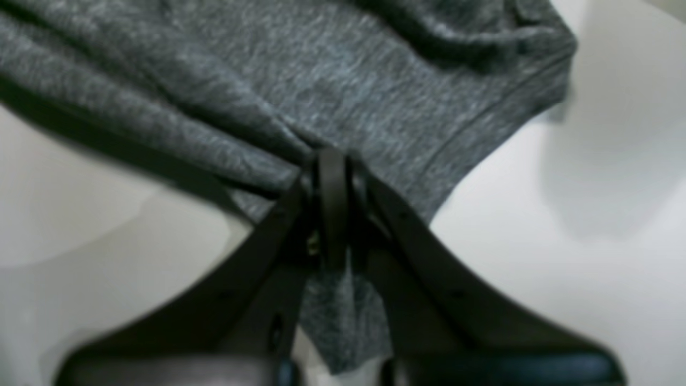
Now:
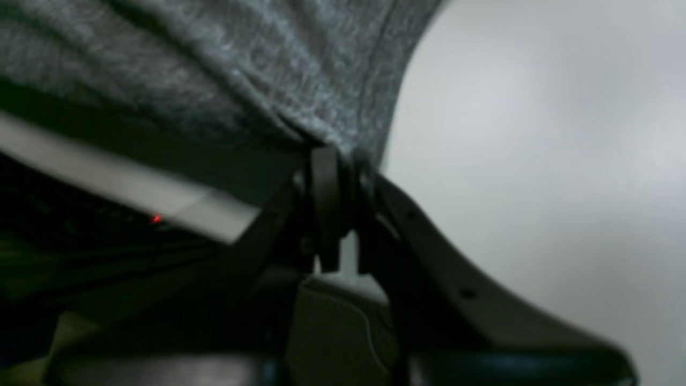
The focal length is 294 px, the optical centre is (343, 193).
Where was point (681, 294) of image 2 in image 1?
out of view
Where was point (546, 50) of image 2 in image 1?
hidden
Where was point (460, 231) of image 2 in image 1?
out of view
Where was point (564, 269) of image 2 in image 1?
out of view
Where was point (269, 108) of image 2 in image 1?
moved
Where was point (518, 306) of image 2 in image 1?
on the gripper
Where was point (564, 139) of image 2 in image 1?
out of view
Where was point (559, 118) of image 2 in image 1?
out of view
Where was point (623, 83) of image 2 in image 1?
out of view
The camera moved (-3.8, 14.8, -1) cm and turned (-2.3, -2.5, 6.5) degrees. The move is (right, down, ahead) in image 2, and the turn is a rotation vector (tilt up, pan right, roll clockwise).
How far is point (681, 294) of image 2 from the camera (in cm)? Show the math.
In image 1: out of view, so can't triangulate
Depth by eye: about 14.0 cm
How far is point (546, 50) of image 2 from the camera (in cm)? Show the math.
In image 1: hidden, so can't triangulate
Depth by eye: about 15.2 cm
